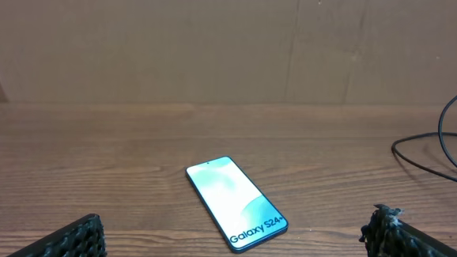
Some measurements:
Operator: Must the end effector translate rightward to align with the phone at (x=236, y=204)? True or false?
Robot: True
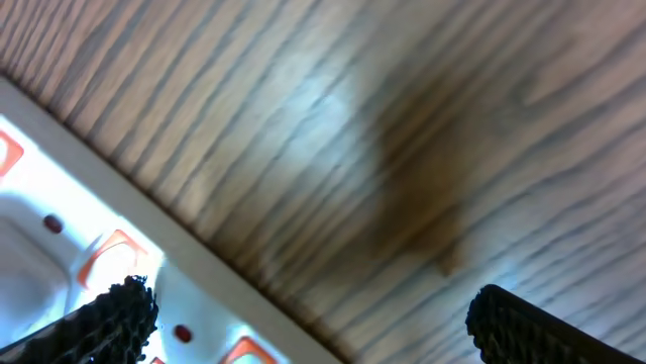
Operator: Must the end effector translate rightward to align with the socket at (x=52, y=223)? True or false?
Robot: False
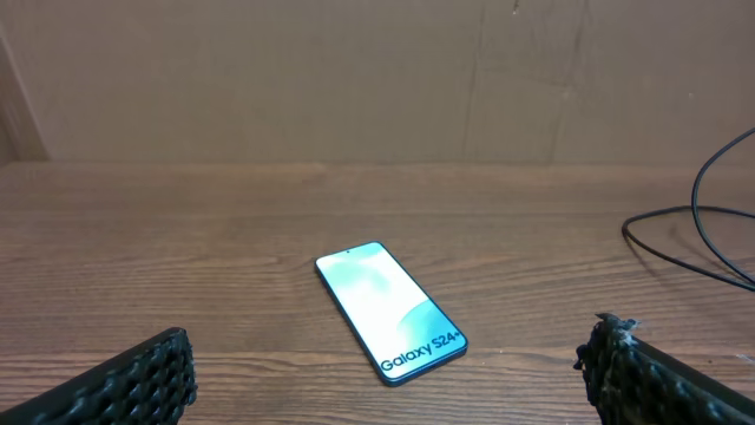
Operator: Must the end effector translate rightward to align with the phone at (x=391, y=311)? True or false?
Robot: True
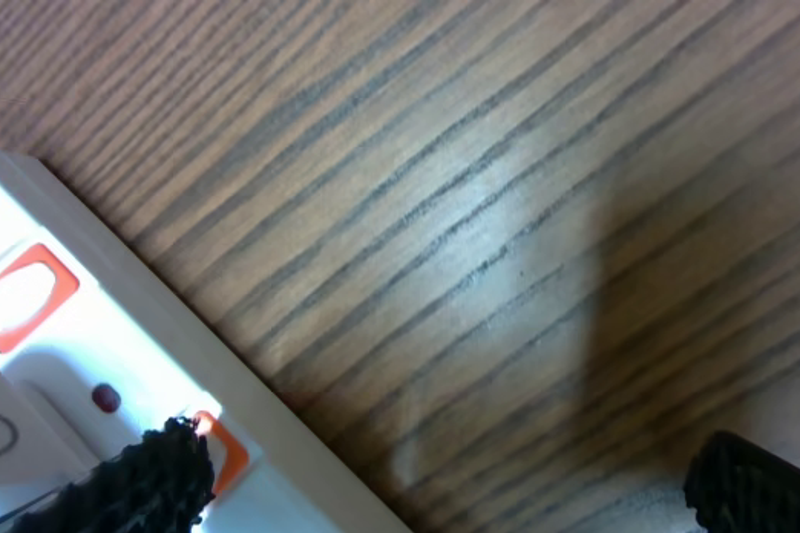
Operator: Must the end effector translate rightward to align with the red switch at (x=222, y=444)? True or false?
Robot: False
